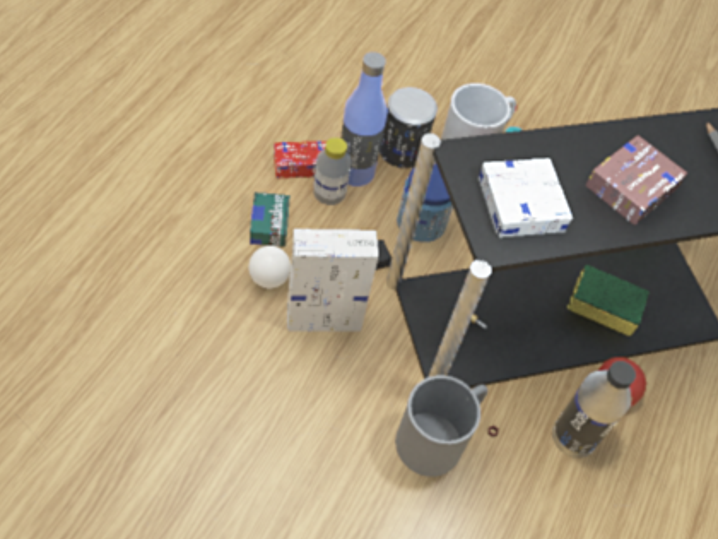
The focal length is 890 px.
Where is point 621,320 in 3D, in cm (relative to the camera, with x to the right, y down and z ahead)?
(36.2, 7.1, 122.5)

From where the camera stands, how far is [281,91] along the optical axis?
1.44 meters

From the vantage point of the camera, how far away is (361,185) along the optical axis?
135.1cm

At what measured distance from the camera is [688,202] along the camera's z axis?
1003mm

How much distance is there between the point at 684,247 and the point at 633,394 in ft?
1.06

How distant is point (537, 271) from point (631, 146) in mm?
323

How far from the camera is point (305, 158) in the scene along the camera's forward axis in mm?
1328

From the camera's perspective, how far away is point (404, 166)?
1.37 meters

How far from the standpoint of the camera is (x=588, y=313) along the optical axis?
4.080 feet

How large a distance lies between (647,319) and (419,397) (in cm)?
38.3

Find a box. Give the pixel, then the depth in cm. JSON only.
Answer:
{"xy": [523, 197], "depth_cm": 94.5}

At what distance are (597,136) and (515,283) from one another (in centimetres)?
29.4

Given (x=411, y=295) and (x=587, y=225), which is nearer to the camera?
(x=587, y=225)

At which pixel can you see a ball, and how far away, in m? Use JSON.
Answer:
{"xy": [269, 267], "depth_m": 1.190}

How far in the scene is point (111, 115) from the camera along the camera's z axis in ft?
4.51

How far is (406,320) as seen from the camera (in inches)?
48.20

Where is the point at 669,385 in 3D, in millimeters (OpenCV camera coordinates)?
(426, 159, 1219)

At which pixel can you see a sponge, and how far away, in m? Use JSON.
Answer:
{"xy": [609, 300], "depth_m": 1.231}
